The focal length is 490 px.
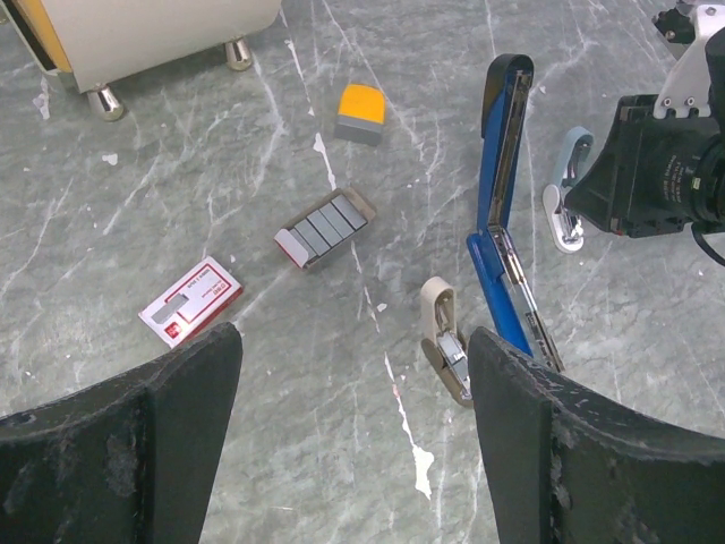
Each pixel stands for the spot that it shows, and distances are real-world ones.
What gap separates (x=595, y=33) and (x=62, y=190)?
1.959 feet

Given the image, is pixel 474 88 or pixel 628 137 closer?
pixel 628 137

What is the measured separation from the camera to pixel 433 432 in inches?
15.04

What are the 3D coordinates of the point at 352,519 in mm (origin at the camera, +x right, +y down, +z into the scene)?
(-7, 178, 350)

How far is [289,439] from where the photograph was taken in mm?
362

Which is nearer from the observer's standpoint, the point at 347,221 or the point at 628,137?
the point at 628,137

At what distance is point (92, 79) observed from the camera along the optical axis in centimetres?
35.4

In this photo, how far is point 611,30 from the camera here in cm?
58.8

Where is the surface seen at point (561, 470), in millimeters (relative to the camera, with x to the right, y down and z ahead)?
(31, 31, 76)

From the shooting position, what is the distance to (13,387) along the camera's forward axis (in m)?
0.34

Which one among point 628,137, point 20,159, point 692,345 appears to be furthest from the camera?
point 692,345

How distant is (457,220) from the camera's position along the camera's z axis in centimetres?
45.3

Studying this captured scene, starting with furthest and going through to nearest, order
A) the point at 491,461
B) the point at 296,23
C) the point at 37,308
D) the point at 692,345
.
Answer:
the point at 296,23 > the point at 692,345 > the point at 37,308 > the point at 491,461

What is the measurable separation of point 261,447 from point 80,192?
0.25 meters

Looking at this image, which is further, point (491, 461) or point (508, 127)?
point (508, 127)

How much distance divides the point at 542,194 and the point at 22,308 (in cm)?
45.7

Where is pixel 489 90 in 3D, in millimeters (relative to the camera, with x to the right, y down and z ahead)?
(97, -139, 370)

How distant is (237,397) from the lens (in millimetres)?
366

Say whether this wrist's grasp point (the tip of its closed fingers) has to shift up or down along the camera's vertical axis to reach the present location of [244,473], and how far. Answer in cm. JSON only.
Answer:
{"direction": "down", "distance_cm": 12.5}

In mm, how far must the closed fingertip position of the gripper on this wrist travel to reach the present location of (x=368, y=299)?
262

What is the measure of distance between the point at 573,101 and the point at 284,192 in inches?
13.38

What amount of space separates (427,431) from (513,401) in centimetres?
29.8

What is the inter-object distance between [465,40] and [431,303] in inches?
13.38

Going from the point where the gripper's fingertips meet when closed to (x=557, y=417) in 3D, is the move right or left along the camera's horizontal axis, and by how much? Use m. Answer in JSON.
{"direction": "right", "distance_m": 0.035}

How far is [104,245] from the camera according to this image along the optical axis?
38.8cm

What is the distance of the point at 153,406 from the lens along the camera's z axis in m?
0.09

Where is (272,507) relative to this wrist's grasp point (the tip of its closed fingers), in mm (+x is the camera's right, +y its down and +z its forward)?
(-61, 148, 195)
